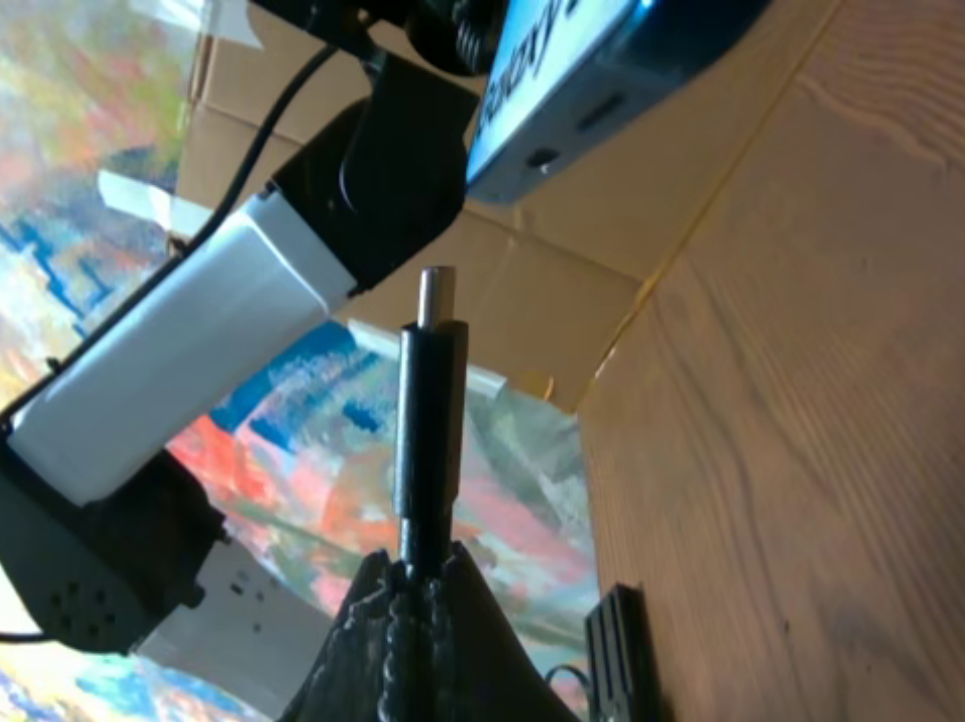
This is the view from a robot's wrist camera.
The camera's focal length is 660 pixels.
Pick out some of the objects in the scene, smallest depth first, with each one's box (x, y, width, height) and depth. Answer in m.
brown cardboard sheet: [196, 0, 638, 280], 0.769 m
brown cardboard sheet: [178, 103, 460, 308], 0.864 m

